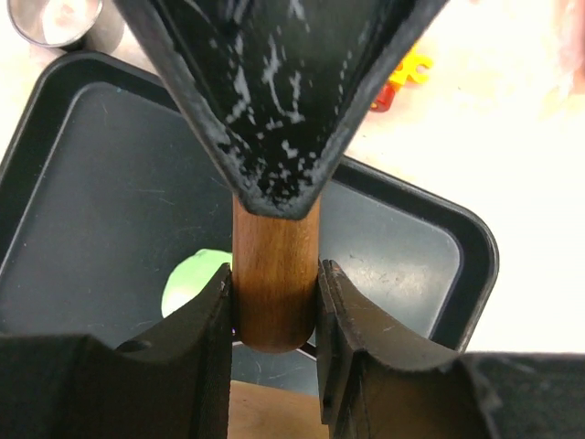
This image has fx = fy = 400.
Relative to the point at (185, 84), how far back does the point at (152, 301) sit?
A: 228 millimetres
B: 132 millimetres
A: 228 millimetres
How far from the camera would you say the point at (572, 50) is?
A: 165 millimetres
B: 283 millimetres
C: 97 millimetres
B: 283 millimetres
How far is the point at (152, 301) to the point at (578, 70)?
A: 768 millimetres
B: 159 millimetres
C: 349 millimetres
C: 349 millimetres
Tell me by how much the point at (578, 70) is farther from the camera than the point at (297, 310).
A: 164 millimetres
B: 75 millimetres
A: 164 millimetres
